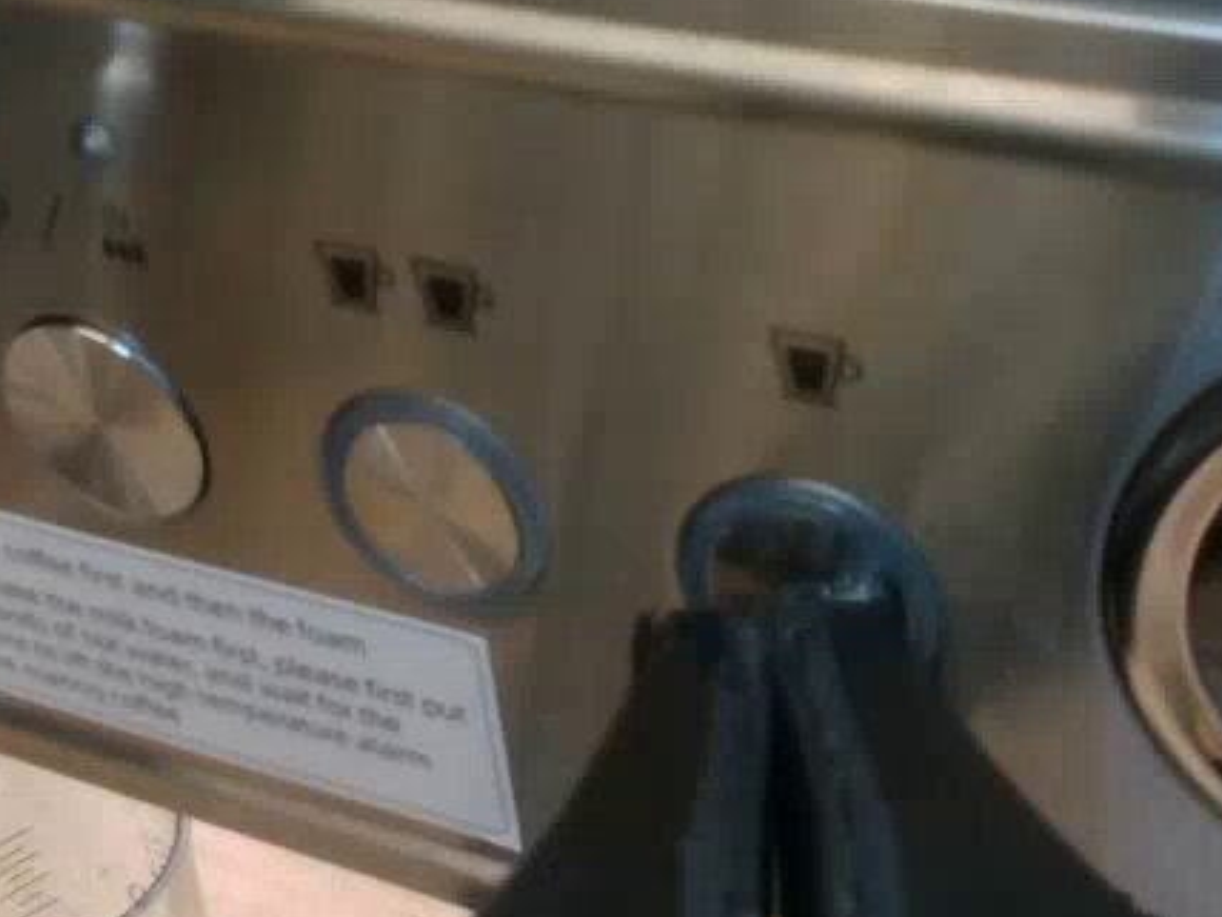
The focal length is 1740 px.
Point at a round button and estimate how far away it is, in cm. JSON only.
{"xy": [92, 404], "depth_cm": 14.1}
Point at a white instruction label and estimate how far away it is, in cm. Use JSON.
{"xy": [364, 704], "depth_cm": 14.9}
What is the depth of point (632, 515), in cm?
12.6
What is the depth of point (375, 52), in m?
0.11
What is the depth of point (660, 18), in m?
0.10
